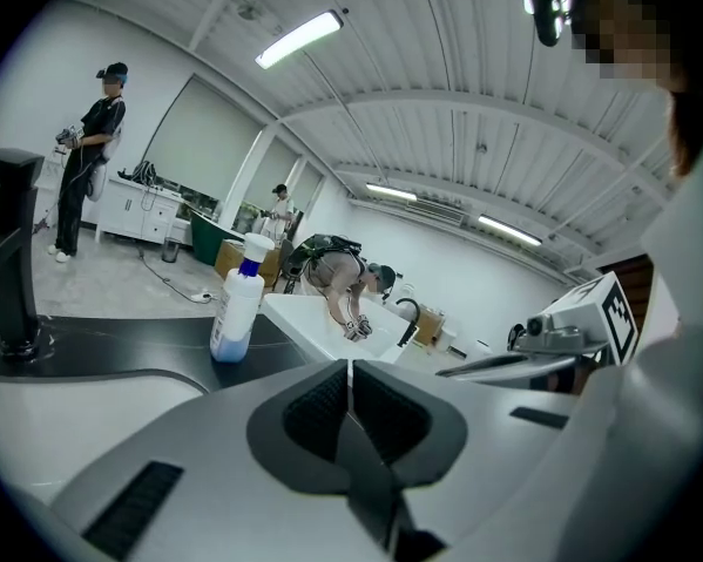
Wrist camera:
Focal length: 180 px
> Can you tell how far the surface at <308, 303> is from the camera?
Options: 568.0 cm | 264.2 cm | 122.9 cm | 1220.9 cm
122.9 cm
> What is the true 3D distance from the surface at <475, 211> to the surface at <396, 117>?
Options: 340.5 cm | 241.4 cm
241.4 cm
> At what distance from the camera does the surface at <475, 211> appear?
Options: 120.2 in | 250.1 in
120.2 in
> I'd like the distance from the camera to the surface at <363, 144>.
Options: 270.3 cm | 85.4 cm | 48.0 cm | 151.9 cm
270.3 cm
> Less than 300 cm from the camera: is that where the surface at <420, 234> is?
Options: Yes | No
No
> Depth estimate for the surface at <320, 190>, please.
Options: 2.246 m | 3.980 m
3.980 m
